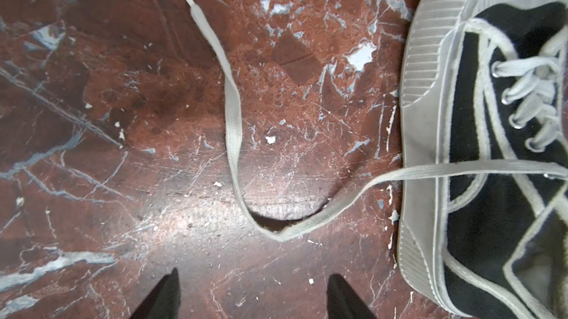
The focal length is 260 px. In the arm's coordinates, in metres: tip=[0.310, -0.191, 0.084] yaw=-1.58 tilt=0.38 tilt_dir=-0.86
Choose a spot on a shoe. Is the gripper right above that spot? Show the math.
Shoe: pixel (499, 150)
Spot straight below the gripper: (215, 200)
Offset right in the picture ≈ 0.155 m
Offset up in the picture ≈ 0.033 m
Picture right, in the arm's axes = (cos(yaw), sin(yaw)) = (cos(-1.58), sin(-1.58)) = (-0.009, -1.000)
Picture up, in the arm's axes = (-sin(yaw), cos(yaw)) = (1.000, -0.009)
Move = offset right · picture right + offset up · picture up = 0.155 · (-0.009, -1.000) + 0.033 · (1.000, -0.009) = (0.032, -0.155) m
New position = tip + move = (0.310, -0.191) + (0.032, -0.155) = (0.342, -0.346) m
Distance to move = √(0.032² + (-0.155)²) = 0.158 m
Lined up (within 0.02 m)? 0.158 ≥ 0.02, so no
